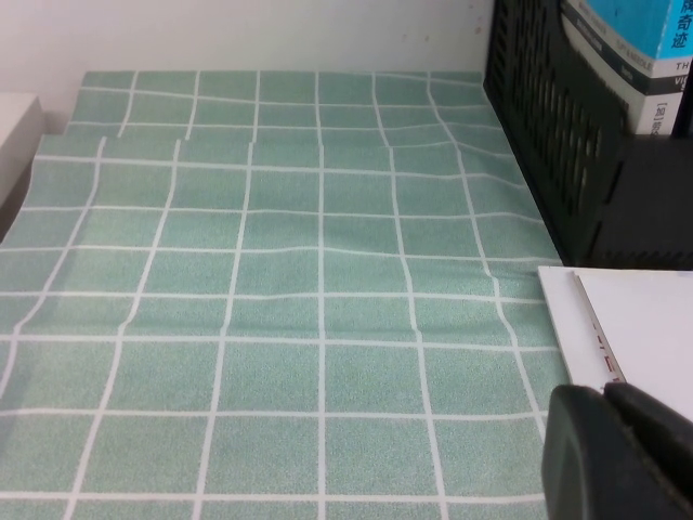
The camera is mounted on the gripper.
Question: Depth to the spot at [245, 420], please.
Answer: Roughly 0.306 m.

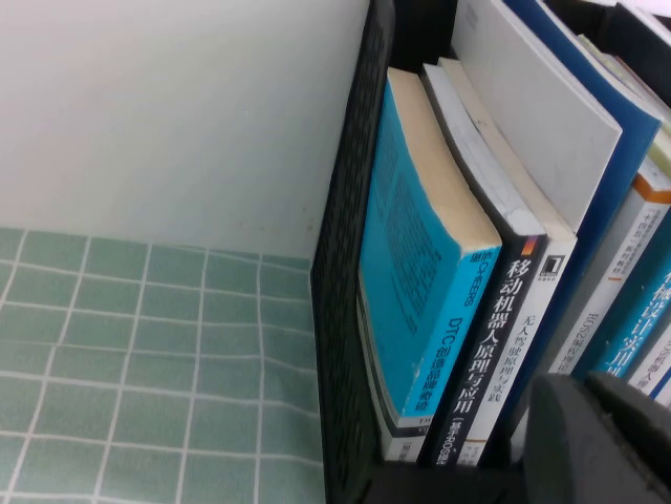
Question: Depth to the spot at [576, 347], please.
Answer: Roughly 0.347 m.

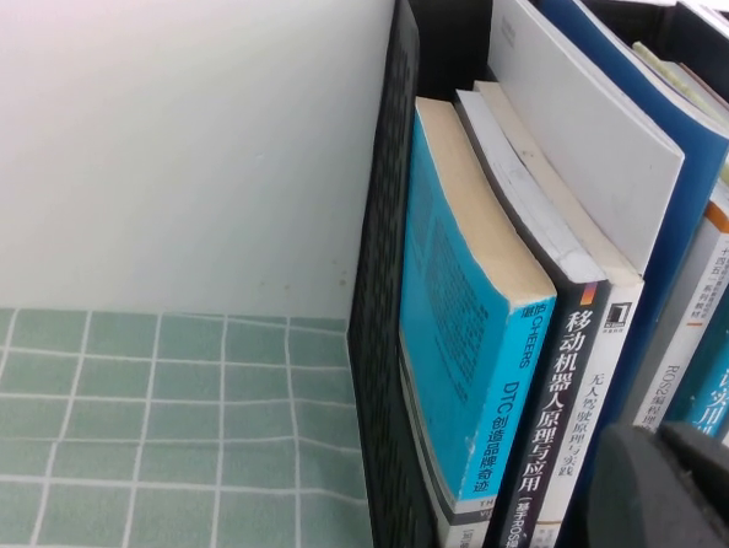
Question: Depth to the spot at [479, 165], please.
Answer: Roughly 0.351 m.

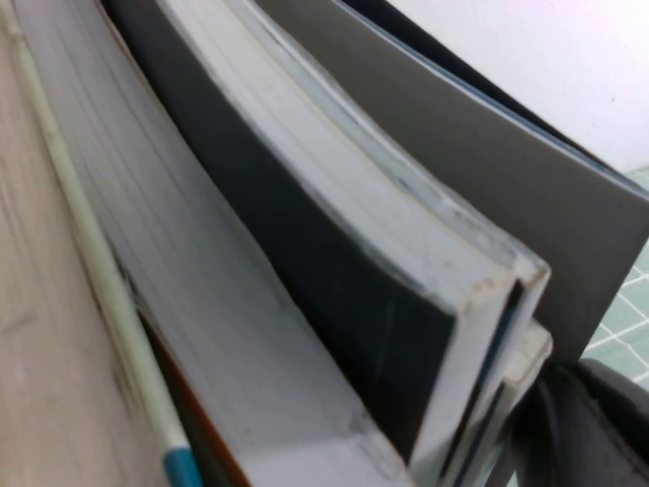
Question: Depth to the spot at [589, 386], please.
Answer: Roughly 0.100 m.

